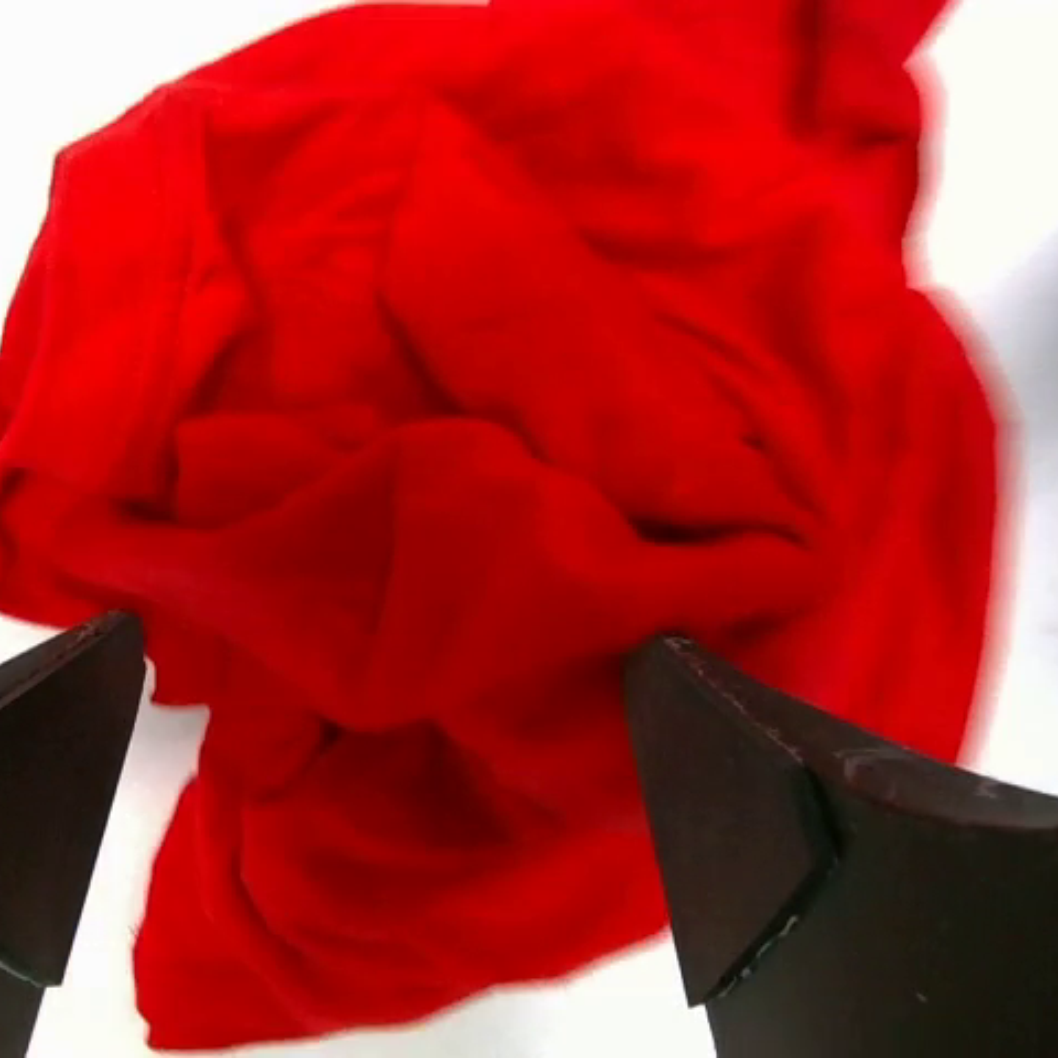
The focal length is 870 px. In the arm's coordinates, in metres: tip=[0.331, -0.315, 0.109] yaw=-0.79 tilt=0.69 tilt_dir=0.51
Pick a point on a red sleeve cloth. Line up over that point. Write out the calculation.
Red sleeve cloth: pixel (461, 351)
Where the gripper would land: (354, 591)
Offset right in the picture ≈ 0.025 m
Offset up in the picture ≈ 0.047 m
Picture right, in the arm's axes = (cos(yaw), sin(yaw)) = (cos(-0.79), sin(-0.79)) = (0.704, -0.710)
Picture up, in the arm's axes = (-sin(yaw), cos(yaw)) = (0.710, 0.704)
Move = offset right × picture right + offset up × picture up = 0.025 × (0.704, -0.710) + 0.047 × (0.710, 0.704) = (0.051, 0.015) m
Goal = tip + move = (0.331, -0.315) + (0.051, 0.015) = (0.382, -0.300) m
Distance to move = √(0.051² + 0.015²) = 0.053 m
Already lined up (within 0.02 m)? 0.053 ≥ 0.02, so no
